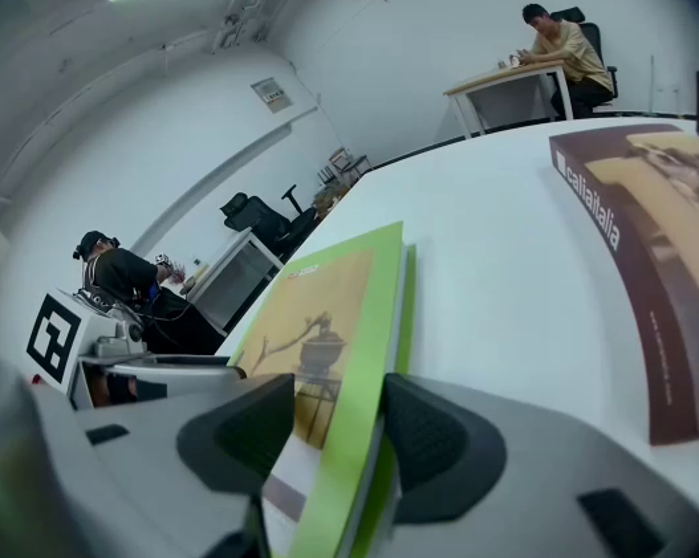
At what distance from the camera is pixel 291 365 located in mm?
117

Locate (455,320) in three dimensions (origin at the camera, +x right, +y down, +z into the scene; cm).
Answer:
(6.8, 2.7, 12.0)

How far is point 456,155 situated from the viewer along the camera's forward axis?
0.879 ft

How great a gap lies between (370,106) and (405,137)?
0.682 meters

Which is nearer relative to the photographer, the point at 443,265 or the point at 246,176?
the point at 443,265

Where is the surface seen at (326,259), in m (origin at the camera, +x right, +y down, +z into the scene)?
(-0.018, -0.016, 0.156)

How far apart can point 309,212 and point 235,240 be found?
2.516 ft

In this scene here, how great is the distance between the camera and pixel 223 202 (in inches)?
79.80

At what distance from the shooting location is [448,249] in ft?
0.529

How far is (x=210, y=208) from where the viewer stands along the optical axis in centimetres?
193.5

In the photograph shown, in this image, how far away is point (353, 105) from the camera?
2437mm

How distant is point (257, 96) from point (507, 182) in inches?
131.30

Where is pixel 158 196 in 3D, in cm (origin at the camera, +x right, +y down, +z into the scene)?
(-198.2, -85.9, 146.7)

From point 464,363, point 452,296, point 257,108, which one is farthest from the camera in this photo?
point 257,108

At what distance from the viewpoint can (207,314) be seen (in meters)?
2.001

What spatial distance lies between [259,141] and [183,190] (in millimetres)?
1199

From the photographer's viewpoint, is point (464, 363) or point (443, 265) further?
point (443, 265)

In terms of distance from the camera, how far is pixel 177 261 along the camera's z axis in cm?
175.0

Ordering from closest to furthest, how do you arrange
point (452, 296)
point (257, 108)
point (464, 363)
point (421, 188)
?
1. point (464, 363)
2. point (452, 296)
3. point (421, 188)
4. point (257, 108)

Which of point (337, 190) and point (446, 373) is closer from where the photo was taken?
point (446, 373)

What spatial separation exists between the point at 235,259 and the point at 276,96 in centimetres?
245.0

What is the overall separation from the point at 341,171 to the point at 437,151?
2733 mm

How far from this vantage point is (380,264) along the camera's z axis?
0.128 metres
